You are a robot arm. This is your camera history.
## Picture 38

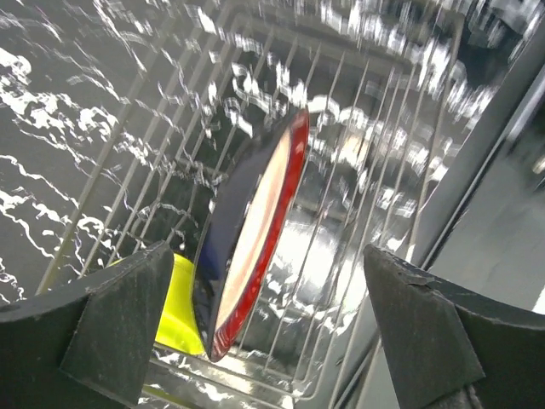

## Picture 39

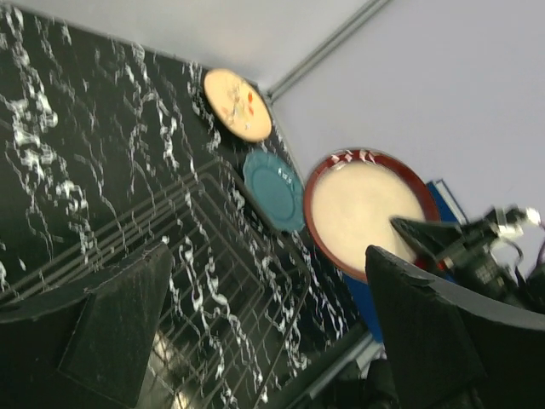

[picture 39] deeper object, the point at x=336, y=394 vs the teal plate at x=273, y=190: the teal plate at x=273, y=190
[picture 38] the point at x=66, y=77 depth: 15.8 in
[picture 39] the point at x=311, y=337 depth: 25.9 in
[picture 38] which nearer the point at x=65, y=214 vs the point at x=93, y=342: the point at x=93, y=342
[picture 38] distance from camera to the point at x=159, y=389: 3.8 in
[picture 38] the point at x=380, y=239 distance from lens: 14.7 in
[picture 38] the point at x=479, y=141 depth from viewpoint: 15.9 in
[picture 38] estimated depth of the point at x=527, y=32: 17.2 in
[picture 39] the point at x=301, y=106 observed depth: 38.5 in
